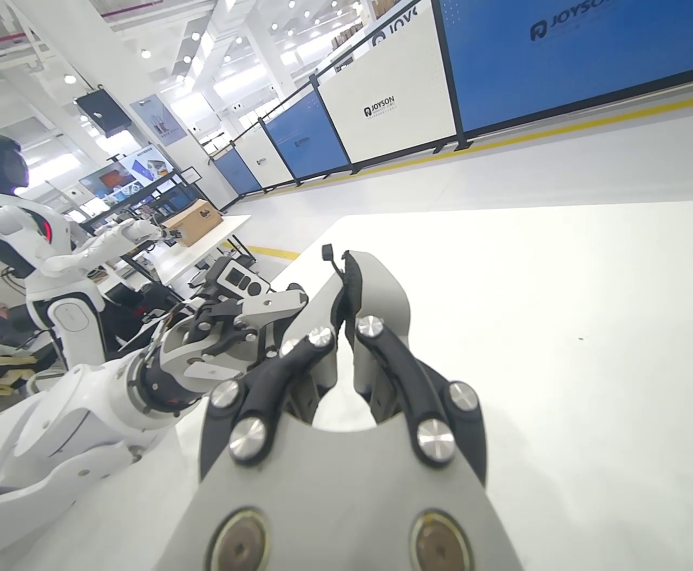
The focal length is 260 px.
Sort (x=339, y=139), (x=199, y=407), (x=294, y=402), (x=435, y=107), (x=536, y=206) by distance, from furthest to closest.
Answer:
(x=339, y=139), (x=435, y=107), (x=536, y=206), (x=199, y=407), (x=294, y=402)

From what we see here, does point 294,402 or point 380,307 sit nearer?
point 294,402

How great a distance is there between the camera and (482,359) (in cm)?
26.3

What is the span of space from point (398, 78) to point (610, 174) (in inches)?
73.65

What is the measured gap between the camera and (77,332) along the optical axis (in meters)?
1.256

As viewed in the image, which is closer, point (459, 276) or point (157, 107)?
point (459, 276)

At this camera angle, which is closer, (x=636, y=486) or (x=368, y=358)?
(x=368, y=358)

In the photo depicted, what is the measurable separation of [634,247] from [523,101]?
2.266 m

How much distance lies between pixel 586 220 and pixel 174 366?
0.492 meters

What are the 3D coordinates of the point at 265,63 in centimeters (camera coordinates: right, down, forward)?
(-158.7, -387.6, 444.1)

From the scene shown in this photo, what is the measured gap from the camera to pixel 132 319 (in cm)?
247.9

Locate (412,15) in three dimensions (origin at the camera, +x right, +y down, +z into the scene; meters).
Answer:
(0.477, -2.041, 1.916)

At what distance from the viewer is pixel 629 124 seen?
142.4 centimetres

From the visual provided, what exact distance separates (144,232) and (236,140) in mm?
3842

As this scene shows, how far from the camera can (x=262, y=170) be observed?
435.7cm

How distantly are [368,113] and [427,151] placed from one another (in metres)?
0.771

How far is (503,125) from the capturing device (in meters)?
2.037

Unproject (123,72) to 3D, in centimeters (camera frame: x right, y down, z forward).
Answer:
(-326.7, -288.8, 340.4)

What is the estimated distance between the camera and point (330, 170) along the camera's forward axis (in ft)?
11.419

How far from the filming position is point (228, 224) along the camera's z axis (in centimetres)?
159.5

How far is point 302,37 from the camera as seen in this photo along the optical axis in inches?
174.40

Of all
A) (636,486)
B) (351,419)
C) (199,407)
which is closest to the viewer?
(636,486)

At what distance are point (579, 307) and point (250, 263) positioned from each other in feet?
7.977
